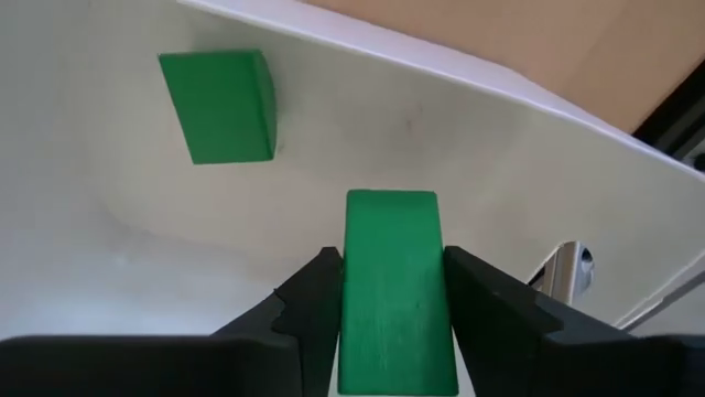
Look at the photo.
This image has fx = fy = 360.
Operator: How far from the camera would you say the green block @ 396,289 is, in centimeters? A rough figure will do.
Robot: 9 cm
